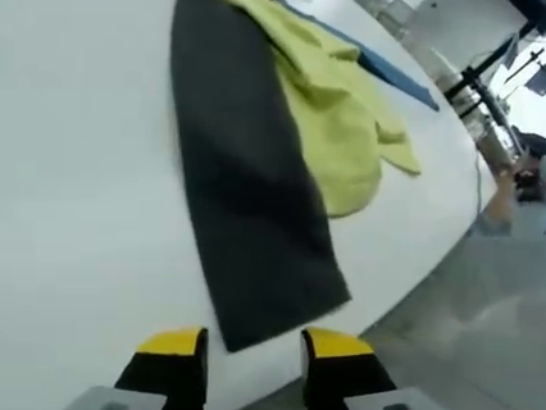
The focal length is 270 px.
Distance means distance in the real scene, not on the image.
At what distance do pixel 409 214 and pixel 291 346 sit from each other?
18.9cm

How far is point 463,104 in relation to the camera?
1.436 metres

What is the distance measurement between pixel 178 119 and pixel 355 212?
0.151 m

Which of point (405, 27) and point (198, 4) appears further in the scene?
point (405, 27)

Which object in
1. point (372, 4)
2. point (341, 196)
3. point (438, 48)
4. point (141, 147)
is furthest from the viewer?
point (438, 48)

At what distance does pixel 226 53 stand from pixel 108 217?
0.180 m

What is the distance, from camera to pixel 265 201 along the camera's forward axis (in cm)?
16.9

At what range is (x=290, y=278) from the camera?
159 millimetres

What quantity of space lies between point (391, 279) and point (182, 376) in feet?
0.600

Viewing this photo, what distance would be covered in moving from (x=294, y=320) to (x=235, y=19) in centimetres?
29.2

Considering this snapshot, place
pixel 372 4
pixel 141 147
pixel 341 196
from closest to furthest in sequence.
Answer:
pixel 141 147 < pixel 341 196 < pixel 372 4

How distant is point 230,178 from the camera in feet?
0.532

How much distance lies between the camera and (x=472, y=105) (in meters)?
1.379

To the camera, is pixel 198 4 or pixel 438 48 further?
pixel 438 48

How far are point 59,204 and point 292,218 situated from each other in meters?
0.141

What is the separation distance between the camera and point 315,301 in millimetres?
160

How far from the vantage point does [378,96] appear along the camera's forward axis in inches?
13.95

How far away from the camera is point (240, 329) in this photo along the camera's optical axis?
0.430ft

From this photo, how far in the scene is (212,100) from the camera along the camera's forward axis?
18.1 cm

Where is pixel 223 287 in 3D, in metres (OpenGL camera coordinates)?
(-0.026, -0.044, -0.137)

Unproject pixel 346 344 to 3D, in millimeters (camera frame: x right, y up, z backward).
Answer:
(28, -51, -90)

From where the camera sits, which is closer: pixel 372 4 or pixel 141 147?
pixel 141 147

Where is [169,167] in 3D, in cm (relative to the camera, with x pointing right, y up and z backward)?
(-6.1, 2.3, -15.4)
